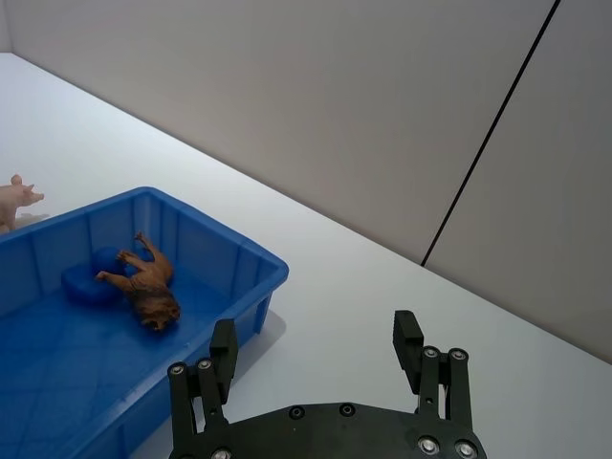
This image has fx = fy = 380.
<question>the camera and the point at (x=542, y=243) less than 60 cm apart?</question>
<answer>Yes</answer>
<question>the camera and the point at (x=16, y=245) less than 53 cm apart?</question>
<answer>Yes</answer>
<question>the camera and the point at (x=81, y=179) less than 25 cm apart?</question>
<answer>No</answer>
